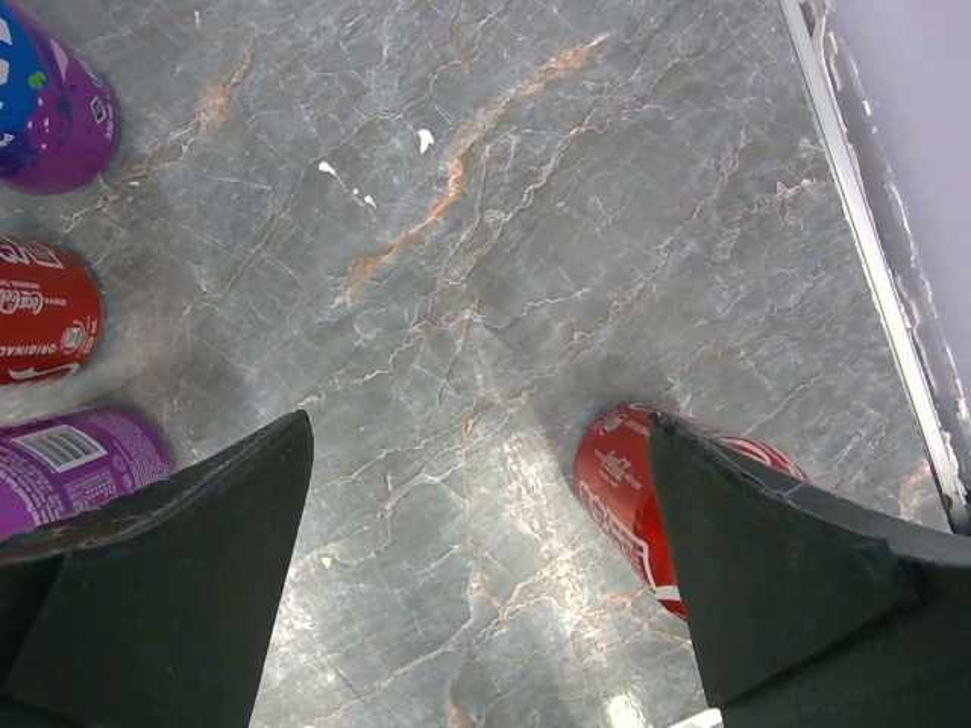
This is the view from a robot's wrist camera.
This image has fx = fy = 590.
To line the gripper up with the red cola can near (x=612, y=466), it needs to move 5cm right.
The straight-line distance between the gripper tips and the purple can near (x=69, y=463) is 15cm.
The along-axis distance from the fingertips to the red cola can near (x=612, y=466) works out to 3cm.
